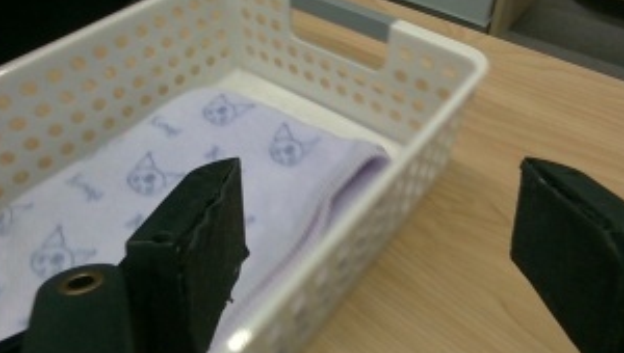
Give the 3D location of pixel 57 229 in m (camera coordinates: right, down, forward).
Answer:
(-0.132, 0.027, 0.245)

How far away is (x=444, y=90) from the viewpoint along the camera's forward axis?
25.6 cm

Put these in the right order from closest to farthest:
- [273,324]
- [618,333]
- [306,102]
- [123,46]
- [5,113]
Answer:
[618,333] → [273,324] → [5,113] → [123,46] → [306,102]

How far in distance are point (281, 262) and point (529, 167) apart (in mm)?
165

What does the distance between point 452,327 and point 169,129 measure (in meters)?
0.20

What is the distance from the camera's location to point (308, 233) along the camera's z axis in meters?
0.24

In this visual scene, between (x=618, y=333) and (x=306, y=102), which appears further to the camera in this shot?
(x=306, y=102)

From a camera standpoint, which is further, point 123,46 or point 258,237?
point 123,46

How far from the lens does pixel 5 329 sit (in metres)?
0.22

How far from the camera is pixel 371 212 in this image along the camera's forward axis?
192 mm

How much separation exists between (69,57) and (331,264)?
20.0 centimetres

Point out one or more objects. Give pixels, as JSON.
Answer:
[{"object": "cloth", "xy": [215, 150]}]

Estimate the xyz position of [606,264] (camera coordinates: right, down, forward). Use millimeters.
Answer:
(45, 14, 67)

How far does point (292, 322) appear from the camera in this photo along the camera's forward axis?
18.2cm

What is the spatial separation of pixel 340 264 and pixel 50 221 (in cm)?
16.0

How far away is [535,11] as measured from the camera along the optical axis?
4.959 feet

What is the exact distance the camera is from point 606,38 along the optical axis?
1382mm

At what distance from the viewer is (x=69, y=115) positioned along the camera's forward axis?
0.28m
